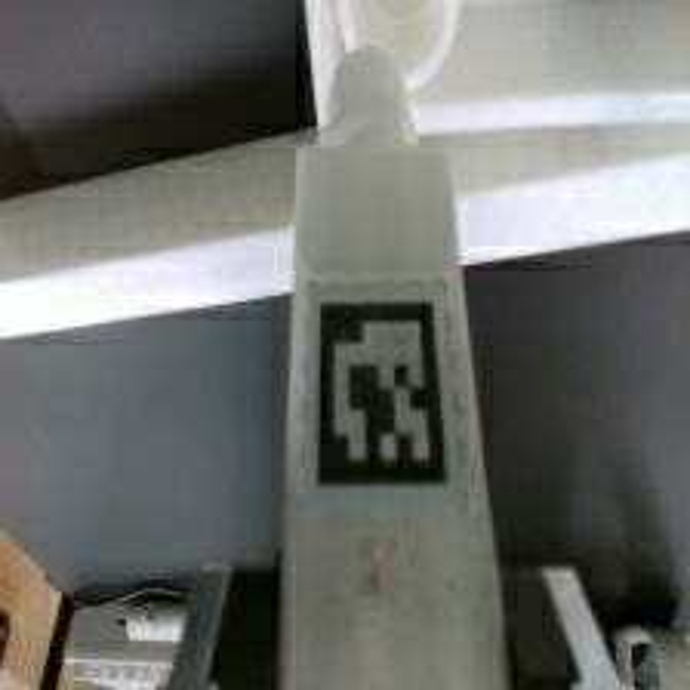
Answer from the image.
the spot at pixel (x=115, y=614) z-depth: 500mm.
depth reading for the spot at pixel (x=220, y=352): 268mm.
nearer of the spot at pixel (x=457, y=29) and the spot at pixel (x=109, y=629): The spot at pixel (x=457, y=29).
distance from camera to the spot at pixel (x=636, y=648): 416mm.
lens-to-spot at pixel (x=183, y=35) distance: 175mm.
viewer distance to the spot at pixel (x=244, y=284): 188mm.
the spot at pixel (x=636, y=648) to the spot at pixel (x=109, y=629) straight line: 507mm.
